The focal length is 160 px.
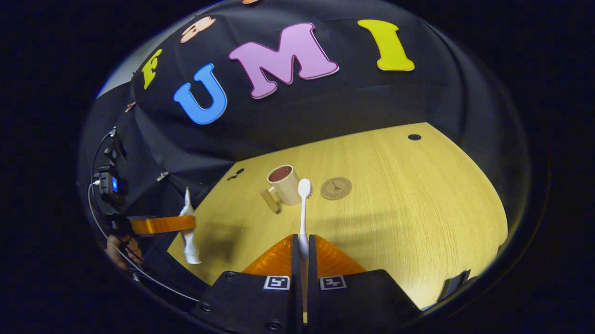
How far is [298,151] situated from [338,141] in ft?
0.611

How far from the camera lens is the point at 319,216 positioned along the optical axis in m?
0.330

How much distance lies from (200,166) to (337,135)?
86.0 centimetres

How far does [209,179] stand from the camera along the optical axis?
0.920m

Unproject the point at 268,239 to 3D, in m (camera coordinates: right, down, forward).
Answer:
(-0.069, 0.193, 0.315)

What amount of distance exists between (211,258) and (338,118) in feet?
2.423

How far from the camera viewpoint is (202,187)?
92.5 cm

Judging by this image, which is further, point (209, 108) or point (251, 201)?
point (209, 108)

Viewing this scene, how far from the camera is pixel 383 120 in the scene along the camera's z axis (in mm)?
573

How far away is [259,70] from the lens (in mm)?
474

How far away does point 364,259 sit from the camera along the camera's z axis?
0.649 ft

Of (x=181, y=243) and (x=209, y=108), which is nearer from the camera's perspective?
(x=181, y=243)

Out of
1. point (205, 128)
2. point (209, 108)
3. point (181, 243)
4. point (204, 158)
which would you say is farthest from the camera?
point (204, 158)

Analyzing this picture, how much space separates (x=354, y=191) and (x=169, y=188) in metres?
1.133

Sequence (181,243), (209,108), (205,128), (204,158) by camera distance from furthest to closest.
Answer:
(204,158) → (205,128) → (209,108) → (181,243)

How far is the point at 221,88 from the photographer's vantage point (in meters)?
0.530

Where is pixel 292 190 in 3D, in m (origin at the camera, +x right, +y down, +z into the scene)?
(-0.012, 0.068, 0.376)

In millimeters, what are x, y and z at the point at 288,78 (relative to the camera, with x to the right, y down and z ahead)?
(-36, -395, 498)

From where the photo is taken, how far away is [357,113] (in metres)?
0.576

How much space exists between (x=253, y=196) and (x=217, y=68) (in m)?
0.634

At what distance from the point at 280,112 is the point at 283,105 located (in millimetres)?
41

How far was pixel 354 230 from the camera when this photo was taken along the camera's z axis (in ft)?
0.857
